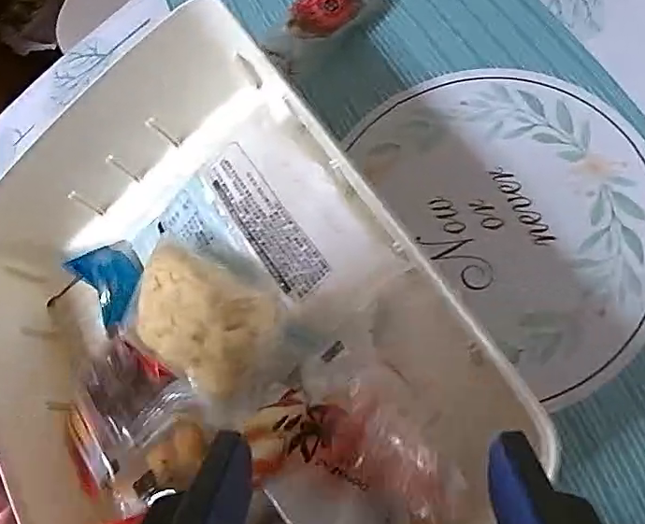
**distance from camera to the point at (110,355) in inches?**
Around 12.5 inches.

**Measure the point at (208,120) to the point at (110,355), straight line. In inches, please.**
Approximately 6.8 inches.

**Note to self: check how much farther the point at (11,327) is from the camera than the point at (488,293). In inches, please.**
The point at (11,327) is 2.4 inches farther back.

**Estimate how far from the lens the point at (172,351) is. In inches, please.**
11.0 inches or so.

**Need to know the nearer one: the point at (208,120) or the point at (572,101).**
The point at (572,101) is closer.

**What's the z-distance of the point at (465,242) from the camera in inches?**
I'd estimate 11.7 inches.

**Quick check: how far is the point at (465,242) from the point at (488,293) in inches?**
Roughly 1.2 inches in a straight line.

